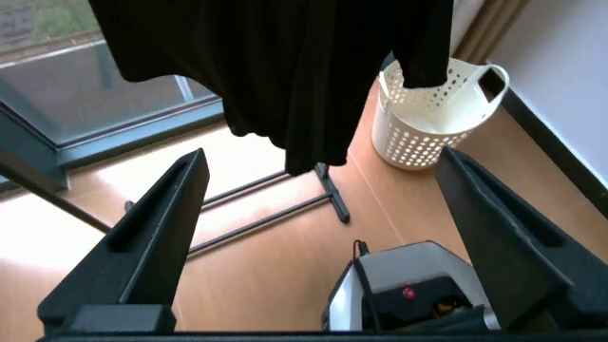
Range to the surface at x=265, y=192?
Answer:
That's 131 cm.
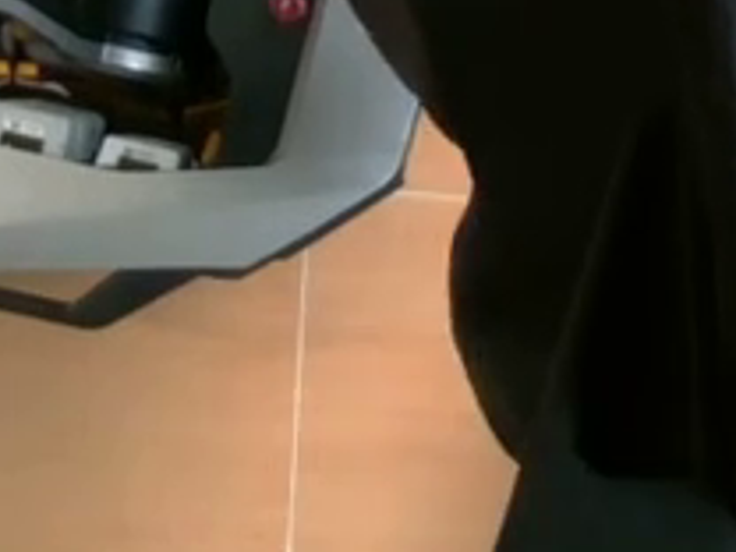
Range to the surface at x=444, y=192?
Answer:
That's 124 cm.
